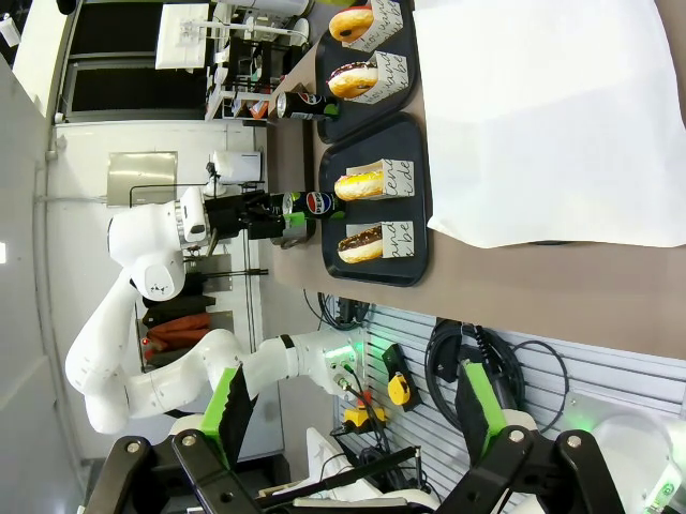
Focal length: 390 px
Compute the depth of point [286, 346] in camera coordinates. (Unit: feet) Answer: Point [286, 346] sits about 3.3 ft away.
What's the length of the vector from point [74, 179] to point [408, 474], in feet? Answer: I get 14.0 ft.
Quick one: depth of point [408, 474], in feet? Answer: Somewhere near 2.8 ft.
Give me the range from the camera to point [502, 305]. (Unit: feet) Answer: 1.4 ft, roughly.
